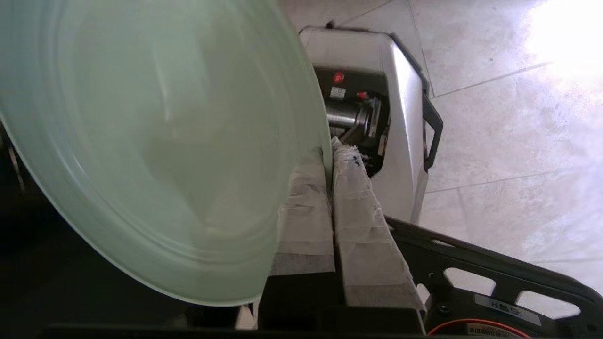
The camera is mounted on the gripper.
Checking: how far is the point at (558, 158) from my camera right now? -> 0.913 m
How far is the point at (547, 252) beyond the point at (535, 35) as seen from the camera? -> 0.216 m
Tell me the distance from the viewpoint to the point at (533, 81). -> 0.863 m
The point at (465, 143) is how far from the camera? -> 1.004 m
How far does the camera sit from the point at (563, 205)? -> 0.958 m
